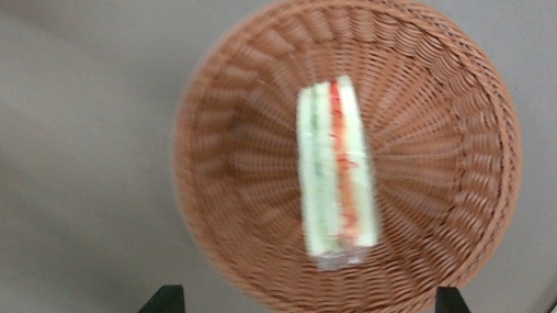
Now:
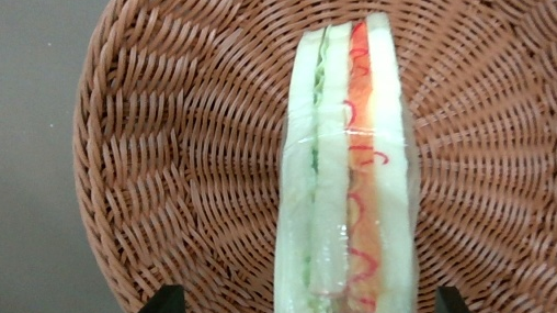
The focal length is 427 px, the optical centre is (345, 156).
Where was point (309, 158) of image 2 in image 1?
[314, 169]
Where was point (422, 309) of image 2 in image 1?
[393, 246]
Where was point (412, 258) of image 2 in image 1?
[375, 214]
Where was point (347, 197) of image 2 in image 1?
[336, 188]
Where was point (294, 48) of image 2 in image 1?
[295, 96]
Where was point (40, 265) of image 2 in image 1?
[145, 249]
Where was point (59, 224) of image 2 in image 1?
[155, 222]
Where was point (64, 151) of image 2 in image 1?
[153, 174]
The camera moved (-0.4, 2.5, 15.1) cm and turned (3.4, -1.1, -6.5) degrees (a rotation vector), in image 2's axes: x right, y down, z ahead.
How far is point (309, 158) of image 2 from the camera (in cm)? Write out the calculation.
Same point in image 1: (314, 169)
Lens distortion: small
Without the rotation = (314, 169) rotated by (-3.4, 1.1, 6.5) degrees = (319, 191)
Disparity in y = 191 - 158 = 33 px
Pixels from centre = 191 - 156 = 35 px
Depth = (focal length × move down - pixels from centre × move ahead) / disparity = (427 × 2.5 - 35 × 15.1) / 33 = (1067.5 - 528.5) / 33 = 539 / 33 = 16.3 cm
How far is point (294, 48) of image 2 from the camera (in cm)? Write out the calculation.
Same point in image 1: (295, 96)
Lens distortion: small
Without the rotation = (295, 96) rotated by (-3.4, 1.1, 6.5) degrees = (309, 117)
Disparity in y = 117 - 48 = 69 px
Pixels from centre = 117 - 156 = -39 px
Depth = (focal length × move down - pixels from centre × move ahead) / disparity = (427 × 2.5 - (-39) × 15.1) / 69 = (1067.5 - (-588.9)) / 69 = 1656.4 / 69 = 24.0 cm
